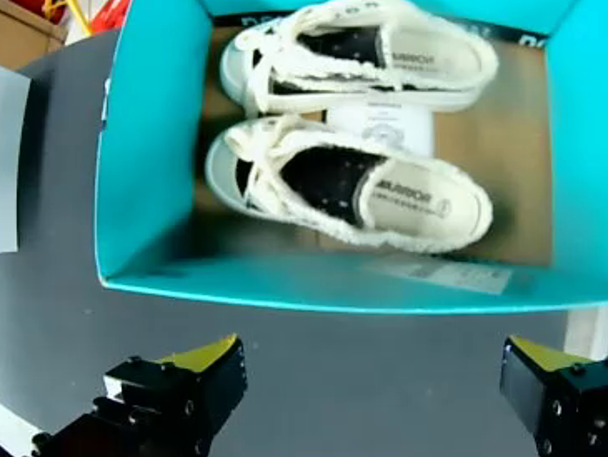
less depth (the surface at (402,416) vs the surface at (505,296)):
surface at (505,296)
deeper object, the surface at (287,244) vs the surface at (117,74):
surface at (287,244)
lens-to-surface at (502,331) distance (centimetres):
32
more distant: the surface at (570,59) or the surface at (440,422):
surface at (440,422)
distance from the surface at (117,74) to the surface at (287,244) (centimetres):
22
